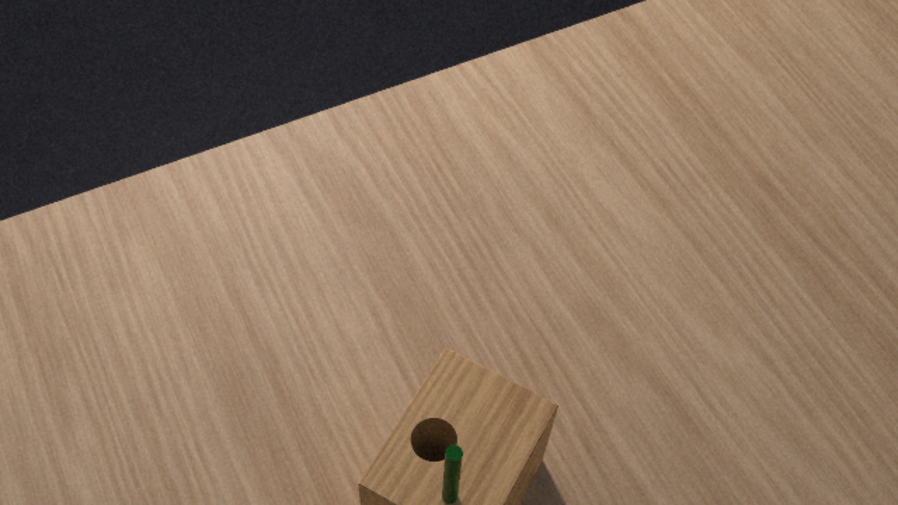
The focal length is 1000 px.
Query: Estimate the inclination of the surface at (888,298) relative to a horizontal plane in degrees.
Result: 0°
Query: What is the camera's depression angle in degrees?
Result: 56°
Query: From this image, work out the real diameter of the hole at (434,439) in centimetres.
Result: 2 cm
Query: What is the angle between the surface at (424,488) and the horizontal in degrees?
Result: 0°
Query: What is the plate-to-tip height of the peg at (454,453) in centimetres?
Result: 4 cm
